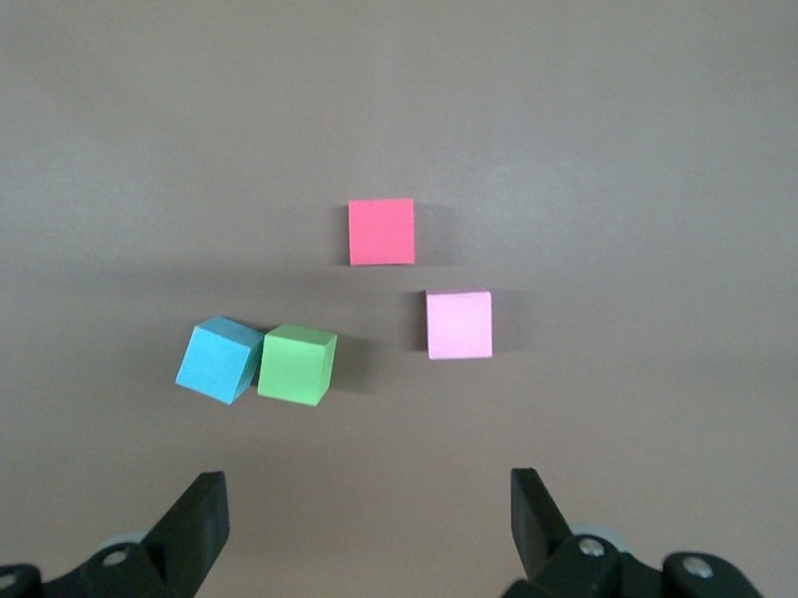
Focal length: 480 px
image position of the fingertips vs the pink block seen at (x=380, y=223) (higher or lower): lower
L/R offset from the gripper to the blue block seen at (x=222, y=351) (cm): left by 16
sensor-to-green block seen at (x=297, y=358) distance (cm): 46
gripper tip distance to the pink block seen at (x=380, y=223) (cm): 31
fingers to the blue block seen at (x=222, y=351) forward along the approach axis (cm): 30
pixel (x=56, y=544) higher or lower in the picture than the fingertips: lower
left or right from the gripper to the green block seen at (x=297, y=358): left
